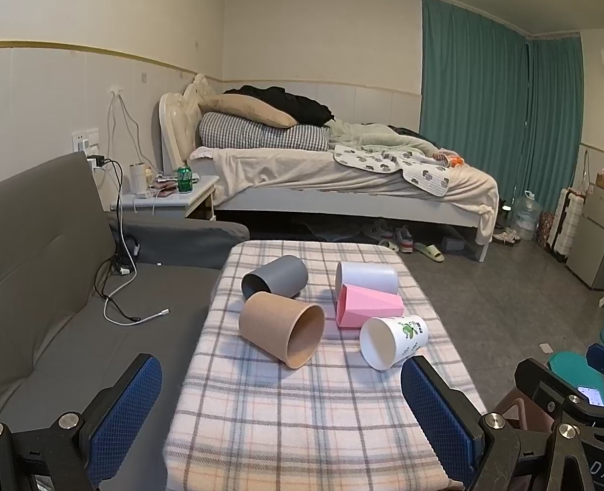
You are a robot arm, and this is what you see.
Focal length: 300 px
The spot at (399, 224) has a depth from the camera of 2.05 metres.
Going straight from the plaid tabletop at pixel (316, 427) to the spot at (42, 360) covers 0.72 metres.
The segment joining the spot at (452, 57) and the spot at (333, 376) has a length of 3.69 metres.
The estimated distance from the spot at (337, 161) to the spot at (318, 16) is 2.14 metres.
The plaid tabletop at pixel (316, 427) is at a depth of 0.29 metres.
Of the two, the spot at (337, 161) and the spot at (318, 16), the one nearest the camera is the spot at (337, 161).
